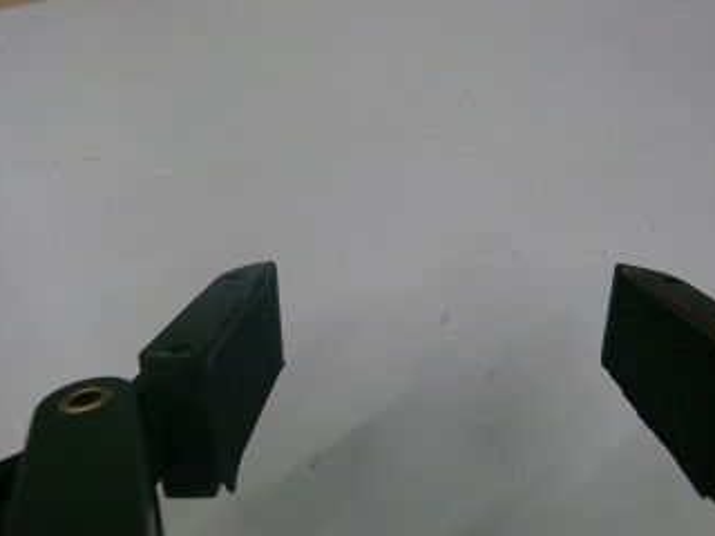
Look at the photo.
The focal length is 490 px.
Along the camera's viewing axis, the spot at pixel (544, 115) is 20.7 cm out.
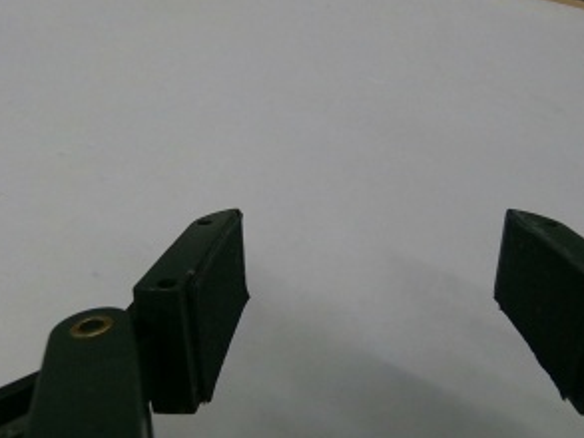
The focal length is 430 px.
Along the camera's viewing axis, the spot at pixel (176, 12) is 26.1 cm out.
